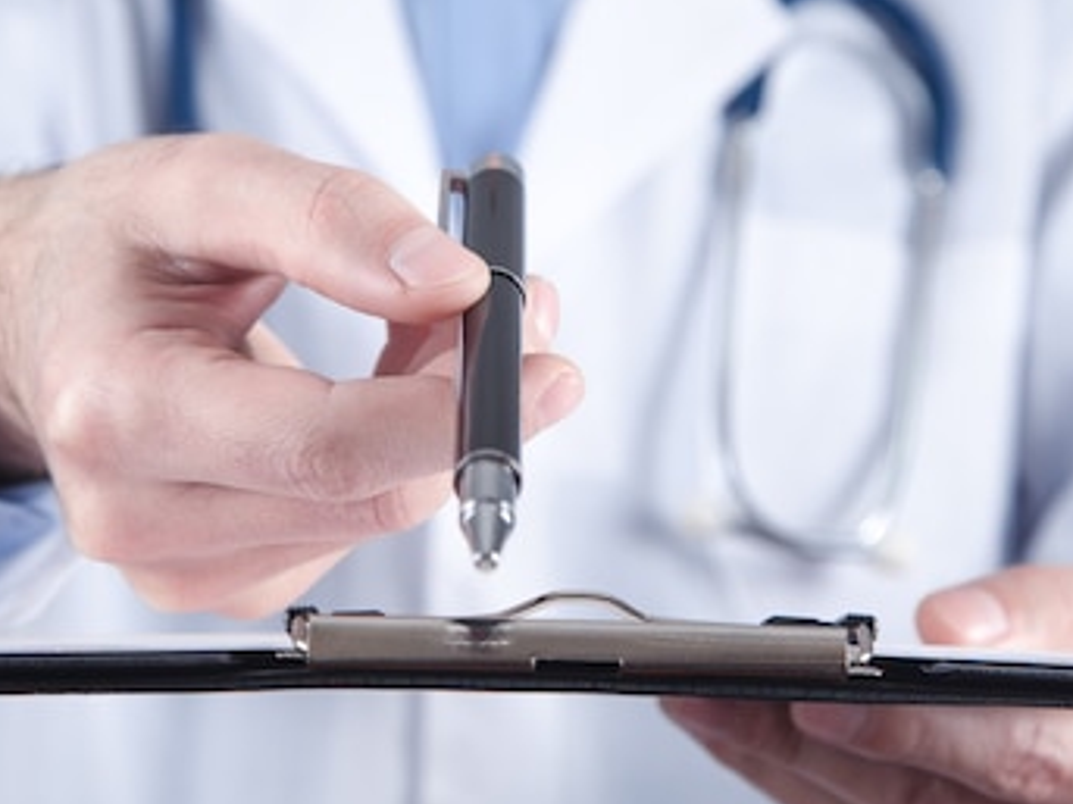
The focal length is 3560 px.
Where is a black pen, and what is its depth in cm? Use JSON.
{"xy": [489, 351], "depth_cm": 61.7}
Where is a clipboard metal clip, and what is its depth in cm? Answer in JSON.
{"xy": [583, 642], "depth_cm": 60.0}
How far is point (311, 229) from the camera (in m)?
0.642
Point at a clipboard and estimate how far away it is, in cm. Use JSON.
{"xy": [605, 667], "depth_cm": 60.4}
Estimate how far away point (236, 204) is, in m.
0.653
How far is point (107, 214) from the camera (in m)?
0.678
